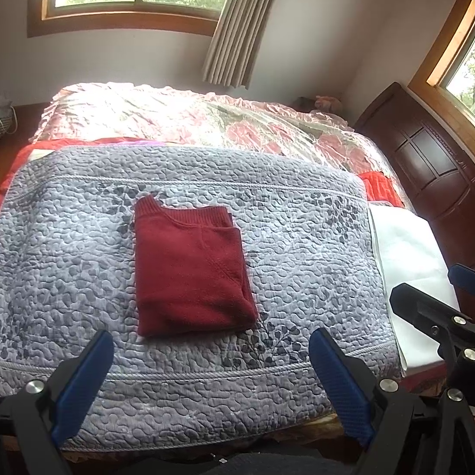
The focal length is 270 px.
The dark red knit sweater @ (x=192, y=271) is the target. Which way does the white folded cloth @ (x=411, y=262) have to move in the image to reach it, right or left? -> left
What depth direction, closer to the camera or farther from it, takes the dark red knit sweater @ (x=192, y=271) to the white folded cloth @ (x=411, y=262)? -> farther
From this view, does the dark red knit sweater @ (x=192, y=271) appear wider than 20 inches? -> no
